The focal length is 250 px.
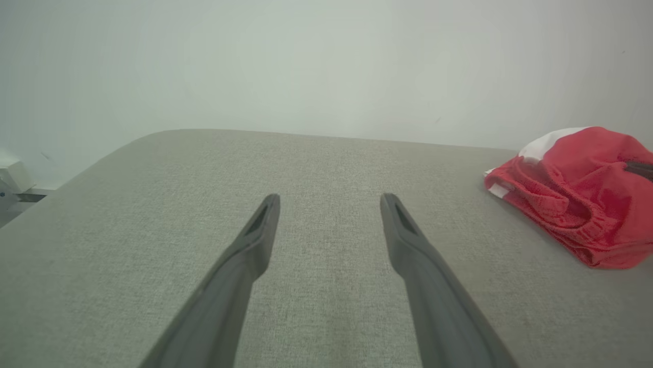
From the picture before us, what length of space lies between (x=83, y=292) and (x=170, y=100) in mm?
531

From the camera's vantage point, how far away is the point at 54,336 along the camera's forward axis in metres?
0.156

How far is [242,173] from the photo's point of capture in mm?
312

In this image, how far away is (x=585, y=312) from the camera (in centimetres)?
18.6

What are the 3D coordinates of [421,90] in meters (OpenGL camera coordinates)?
(0.220, 0.239, -0.564)

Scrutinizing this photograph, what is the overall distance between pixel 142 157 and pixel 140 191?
10.4 cm

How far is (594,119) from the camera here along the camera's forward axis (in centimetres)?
58.4

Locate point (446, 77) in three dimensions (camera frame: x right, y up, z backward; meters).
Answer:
(0.270, 0.263, -0.547)

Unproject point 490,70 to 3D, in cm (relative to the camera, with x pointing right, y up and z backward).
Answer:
(36.6, 27.7, -53.8)

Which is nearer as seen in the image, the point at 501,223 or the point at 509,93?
the point at 501,223

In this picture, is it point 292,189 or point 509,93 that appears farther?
point 509,93

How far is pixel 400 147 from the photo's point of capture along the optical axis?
418 mm

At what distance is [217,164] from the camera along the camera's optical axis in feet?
1.089

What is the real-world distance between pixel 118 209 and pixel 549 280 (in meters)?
0.420

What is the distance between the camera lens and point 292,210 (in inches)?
10.14

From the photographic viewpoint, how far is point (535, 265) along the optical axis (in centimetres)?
21.9

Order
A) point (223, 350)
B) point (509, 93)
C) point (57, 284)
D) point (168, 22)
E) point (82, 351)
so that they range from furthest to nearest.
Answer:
point (509, 93), point (168, 22), point (57, 284), point (82, 351), point (223, 350)

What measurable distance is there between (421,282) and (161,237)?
0.234 m

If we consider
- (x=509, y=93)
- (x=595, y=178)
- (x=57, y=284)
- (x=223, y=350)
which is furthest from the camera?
(x=509, y=93)

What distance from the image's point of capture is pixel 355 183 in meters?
0.302

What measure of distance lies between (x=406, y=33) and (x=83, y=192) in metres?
0.605

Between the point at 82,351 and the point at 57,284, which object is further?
the point at 57,284

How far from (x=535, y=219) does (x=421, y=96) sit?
0.403 meters
